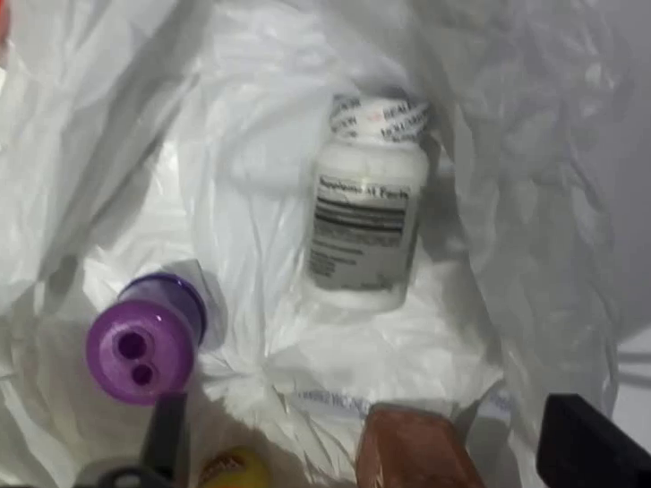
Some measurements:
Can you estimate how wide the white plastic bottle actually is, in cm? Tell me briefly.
4.1 centimeters wide.
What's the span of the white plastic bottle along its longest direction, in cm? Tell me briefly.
Best guess, 8.3 centimeters.
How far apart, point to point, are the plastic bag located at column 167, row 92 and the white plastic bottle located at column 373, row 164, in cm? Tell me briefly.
About 9.1 centimeters, straight-line.
